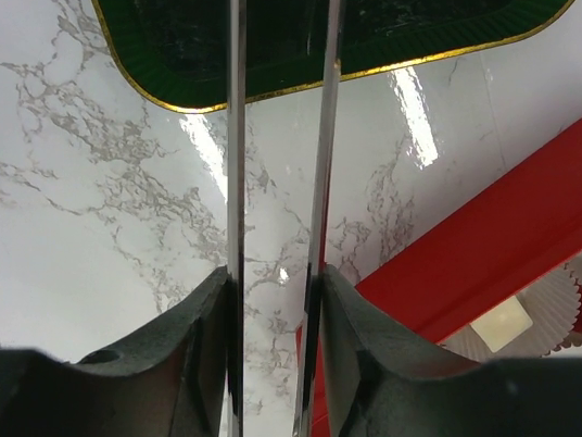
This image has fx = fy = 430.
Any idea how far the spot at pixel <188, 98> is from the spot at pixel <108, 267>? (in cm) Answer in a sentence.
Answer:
The vector from the spot at pixel <188, 98> to the spot at pixel <108, 267> has a length of 10.9 centimeters.
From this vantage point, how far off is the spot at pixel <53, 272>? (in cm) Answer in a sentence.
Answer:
In this image, the depth of the spot at pixel <53, 272> is roughly 22.7 centimeters.
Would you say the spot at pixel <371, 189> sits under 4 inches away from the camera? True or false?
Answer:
false
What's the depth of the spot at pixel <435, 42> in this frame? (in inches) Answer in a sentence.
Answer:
From the viewpoint of this photo, the spot at pixel <435, 42> is 6.7 inches away.
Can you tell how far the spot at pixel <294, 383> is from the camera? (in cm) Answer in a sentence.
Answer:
The spot at pixel <294, 383> is at a depth of 26.8 centimeters.
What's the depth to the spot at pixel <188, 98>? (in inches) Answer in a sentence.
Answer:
The spot at pixel <188, 98> lies at roughly 6.8 inches from the camera.
